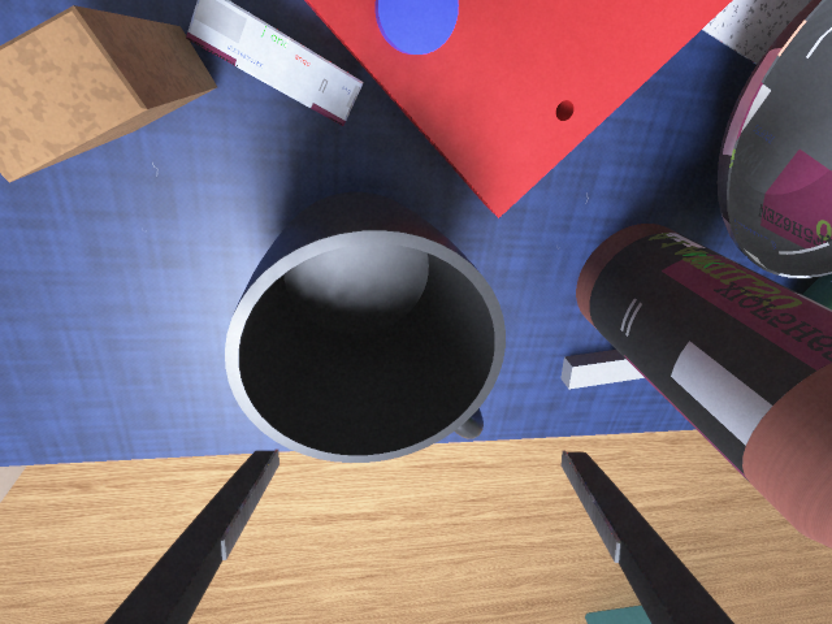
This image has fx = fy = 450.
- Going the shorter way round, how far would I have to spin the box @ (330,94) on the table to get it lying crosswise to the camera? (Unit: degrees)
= 30
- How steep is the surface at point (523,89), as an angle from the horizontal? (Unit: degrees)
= 0
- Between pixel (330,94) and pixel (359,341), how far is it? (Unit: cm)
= 11.7
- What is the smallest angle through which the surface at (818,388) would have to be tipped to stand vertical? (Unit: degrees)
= 0
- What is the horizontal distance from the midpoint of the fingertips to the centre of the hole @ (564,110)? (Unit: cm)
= 11.1
